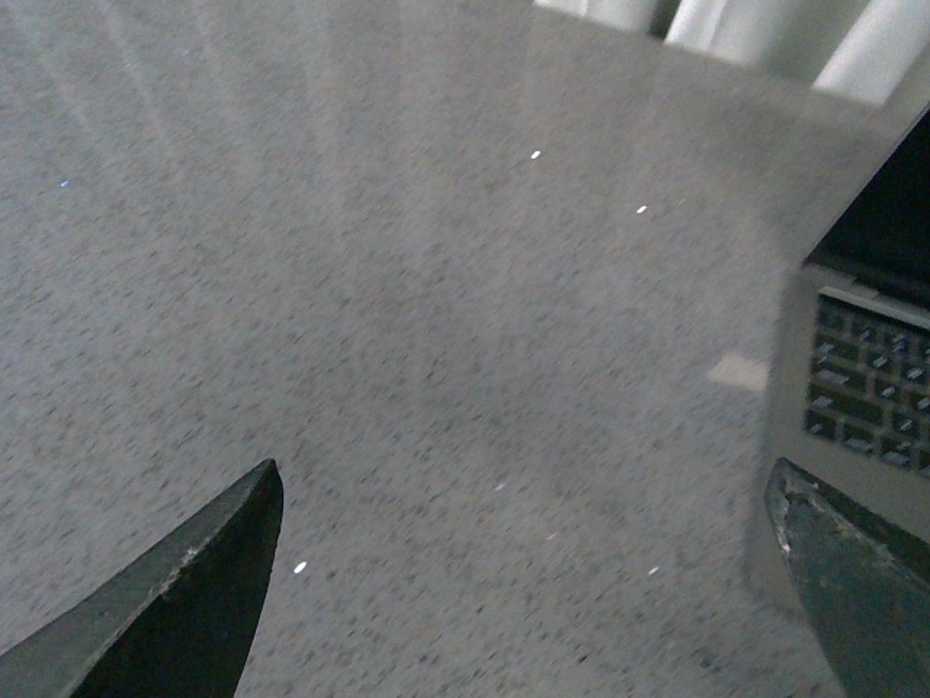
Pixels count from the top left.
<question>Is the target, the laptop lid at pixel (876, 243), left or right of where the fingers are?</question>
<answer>Right</answer>
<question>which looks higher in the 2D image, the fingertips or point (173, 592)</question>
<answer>The fingertips</answer>
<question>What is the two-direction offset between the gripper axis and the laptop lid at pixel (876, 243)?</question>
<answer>Right 23.2 centimetres / down 4.0 centimetres</answer>
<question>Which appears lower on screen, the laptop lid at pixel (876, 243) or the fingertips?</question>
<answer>The fingertips</answer>
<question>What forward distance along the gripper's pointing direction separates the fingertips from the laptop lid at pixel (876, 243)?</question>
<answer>24.5 centimetres</answer>
